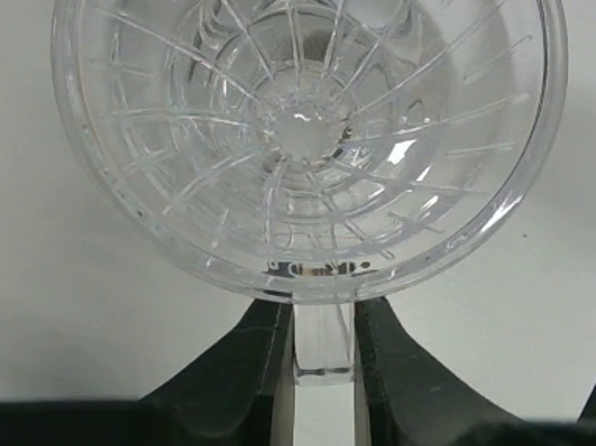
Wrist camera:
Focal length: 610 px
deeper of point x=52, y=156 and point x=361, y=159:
Point x=52, y=156
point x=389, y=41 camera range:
15 cm
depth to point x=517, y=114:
13 cm
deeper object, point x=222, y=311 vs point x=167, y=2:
Point x=222, y=311
